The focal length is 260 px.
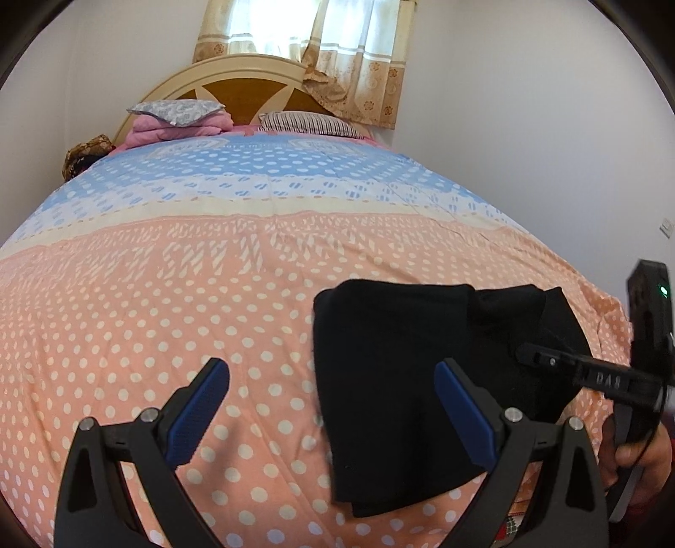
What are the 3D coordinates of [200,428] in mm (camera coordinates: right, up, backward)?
(-46, -49, -75)

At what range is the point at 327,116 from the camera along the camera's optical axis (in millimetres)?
1307

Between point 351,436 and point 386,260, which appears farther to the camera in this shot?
point 386,260

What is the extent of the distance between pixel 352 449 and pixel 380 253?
237 millimetres

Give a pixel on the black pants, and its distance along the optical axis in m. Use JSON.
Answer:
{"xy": [404, 362], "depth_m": 0.164}

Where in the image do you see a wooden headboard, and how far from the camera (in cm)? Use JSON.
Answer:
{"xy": [249, 92], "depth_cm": 122.1}

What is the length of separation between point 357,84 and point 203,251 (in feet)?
5.799

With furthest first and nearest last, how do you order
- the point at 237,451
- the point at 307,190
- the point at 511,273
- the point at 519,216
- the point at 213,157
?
the point at 519,216 → the point at 213,157 → the point at 307,190 → the point at 511,273 → the point at 237,451

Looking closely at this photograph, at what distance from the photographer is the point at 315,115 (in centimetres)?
128.5

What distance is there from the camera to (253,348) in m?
0.188

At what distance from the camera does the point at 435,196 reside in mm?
626

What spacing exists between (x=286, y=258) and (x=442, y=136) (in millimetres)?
1833

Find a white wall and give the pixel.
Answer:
(527, 126)

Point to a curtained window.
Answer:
(304, 46)

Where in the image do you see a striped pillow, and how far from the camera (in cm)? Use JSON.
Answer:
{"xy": [307, 124], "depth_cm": 124.8}

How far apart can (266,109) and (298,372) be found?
1.709 meters

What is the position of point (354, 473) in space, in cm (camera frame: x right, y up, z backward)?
(1.3, -9.7, -11.3)

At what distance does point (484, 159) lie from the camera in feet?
4.067

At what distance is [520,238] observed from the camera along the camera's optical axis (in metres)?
0.510

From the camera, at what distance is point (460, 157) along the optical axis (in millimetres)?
1407

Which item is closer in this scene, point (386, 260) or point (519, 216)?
point (386, 260)

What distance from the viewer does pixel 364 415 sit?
0.138m

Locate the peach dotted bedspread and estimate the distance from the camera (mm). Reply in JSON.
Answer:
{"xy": [168, 295], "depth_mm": 213}
